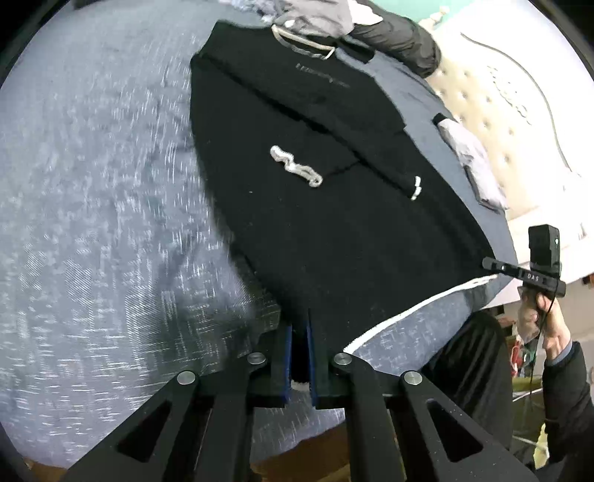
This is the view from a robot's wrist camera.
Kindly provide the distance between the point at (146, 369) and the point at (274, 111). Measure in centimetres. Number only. 29.2
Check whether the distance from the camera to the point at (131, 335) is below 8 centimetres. No.
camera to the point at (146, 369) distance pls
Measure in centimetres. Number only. 11.8
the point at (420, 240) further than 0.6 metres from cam No.
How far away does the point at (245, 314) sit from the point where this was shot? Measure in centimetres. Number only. 16.8
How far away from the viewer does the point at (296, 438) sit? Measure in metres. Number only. 0.144
